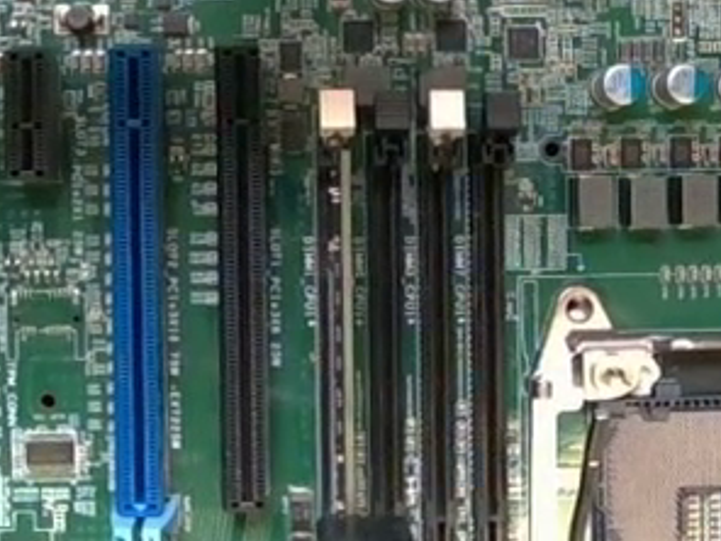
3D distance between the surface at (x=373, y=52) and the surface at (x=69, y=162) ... 0.065 meters
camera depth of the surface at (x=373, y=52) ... 0.192 meters
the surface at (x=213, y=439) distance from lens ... 0.196 meters
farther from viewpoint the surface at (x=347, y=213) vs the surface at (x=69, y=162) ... the surface at (x=69, y=162)
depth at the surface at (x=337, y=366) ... 0.194 meters
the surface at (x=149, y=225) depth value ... 0.181 meters
